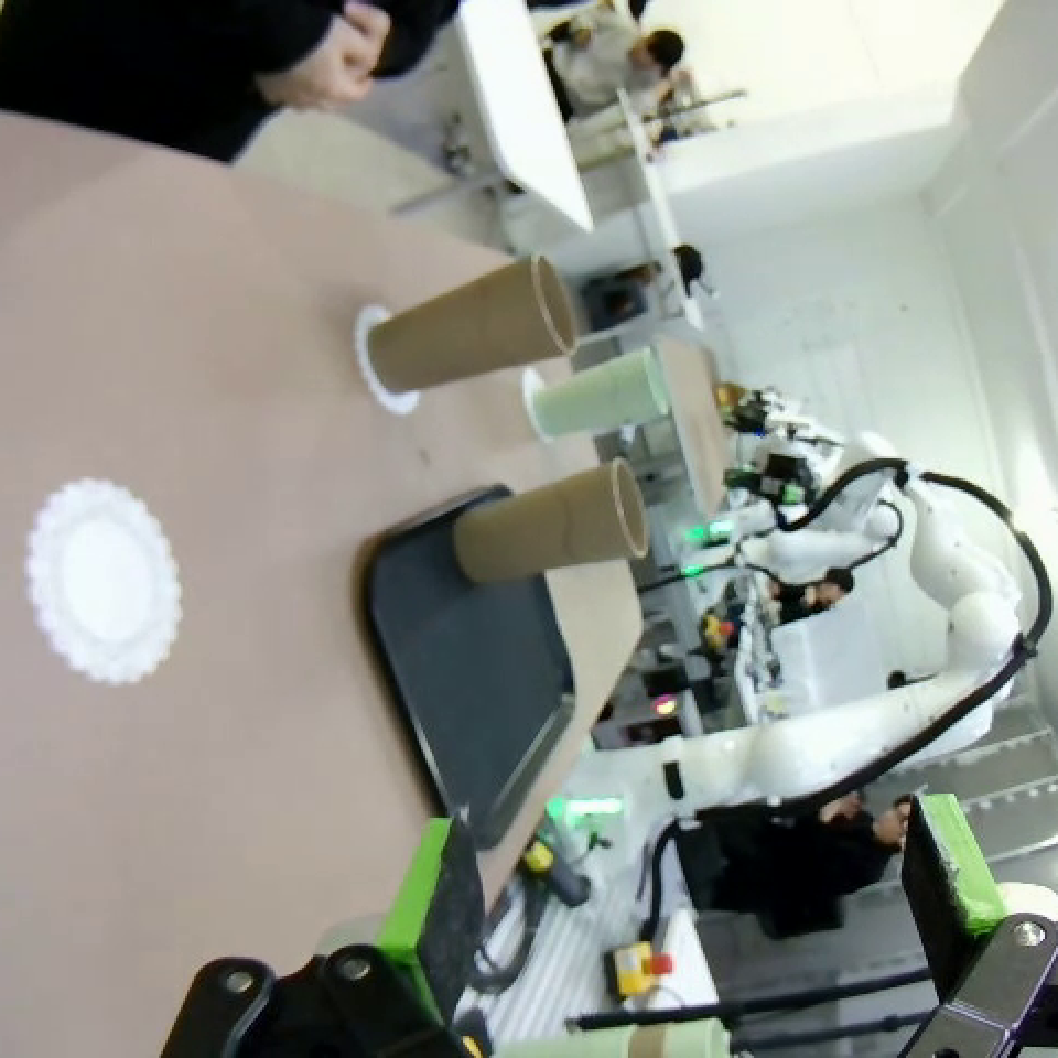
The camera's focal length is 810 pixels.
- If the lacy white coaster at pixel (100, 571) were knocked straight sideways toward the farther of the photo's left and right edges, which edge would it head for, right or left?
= right
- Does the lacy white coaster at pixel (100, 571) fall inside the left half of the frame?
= yes
